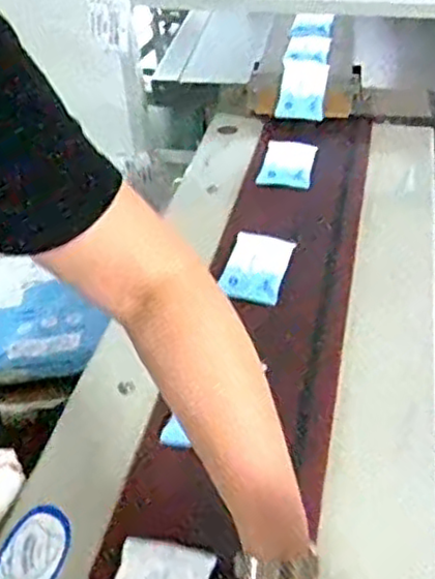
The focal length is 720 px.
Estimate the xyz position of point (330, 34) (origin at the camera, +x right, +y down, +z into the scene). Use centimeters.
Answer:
(28.4, -63.9, 173.8)

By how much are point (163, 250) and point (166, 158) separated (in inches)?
47.02

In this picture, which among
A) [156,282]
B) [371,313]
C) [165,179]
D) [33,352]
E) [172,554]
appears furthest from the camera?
[165,179]

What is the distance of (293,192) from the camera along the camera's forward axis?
130.9cm

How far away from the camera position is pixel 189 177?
1350 mm

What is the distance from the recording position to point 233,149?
1.39 meters

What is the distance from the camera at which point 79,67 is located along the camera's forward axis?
163.4cm

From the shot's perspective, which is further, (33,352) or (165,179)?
(165,179)

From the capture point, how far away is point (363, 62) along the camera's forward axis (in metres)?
1.64

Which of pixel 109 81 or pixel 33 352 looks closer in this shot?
pixel 33 352

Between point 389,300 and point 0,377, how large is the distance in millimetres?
759

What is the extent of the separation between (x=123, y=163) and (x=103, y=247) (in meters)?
1.22

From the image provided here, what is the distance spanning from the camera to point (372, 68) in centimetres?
154.9

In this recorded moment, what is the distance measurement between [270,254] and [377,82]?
67.3cm

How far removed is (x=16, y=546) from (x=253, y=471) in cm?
31.4

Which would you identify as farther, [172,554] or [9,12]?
[9,12]

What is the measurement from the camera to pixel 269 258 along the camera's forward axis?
108.7 centimetres

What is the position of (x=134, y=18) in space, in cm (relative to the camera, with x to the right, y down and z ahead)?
(-18.2, -59.3, 152.5)

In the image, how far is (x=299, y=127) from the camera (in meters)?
1.46

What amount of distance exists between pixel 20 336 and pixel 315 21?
3.447 ft

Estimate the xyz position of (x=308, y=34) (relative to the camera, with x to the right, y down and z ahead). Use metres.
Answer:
(0.225, -0.635, 1.728)

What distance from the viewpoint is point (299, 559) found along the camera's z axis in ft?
1.77

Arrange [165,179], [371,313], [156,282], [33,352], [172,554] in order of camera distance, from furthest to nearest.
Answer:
1. [165,179]
2. [371,313]
3. [33,352]
4. [172,554]
5. [156,282]
